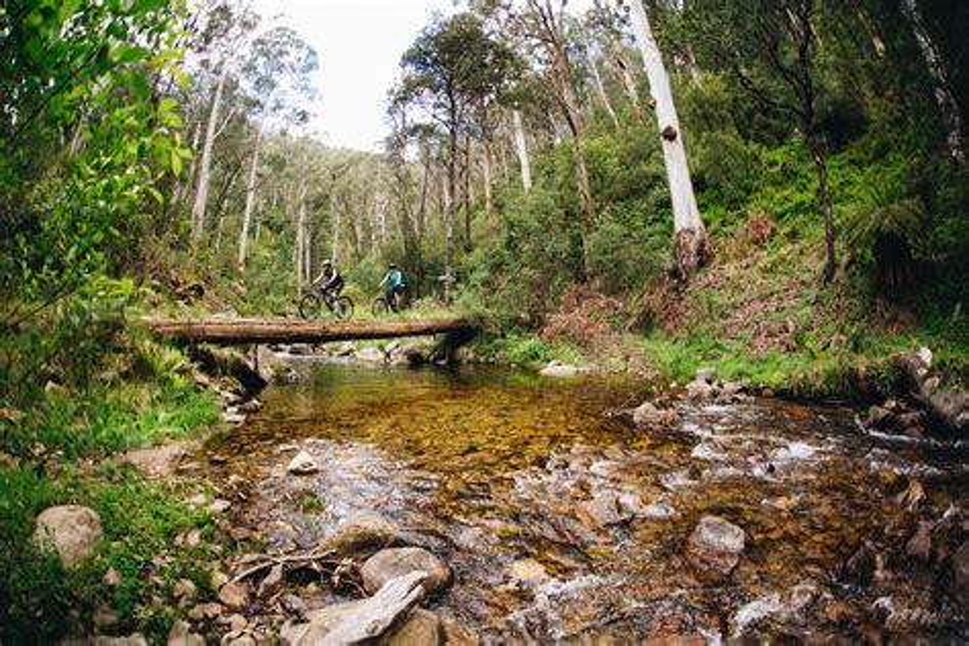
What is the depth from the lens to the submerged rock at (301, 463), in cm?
524.6
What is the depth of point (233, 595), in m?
3.031
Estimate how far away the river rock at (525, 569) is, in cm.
349.6
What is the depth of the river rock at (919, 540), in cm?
335.5
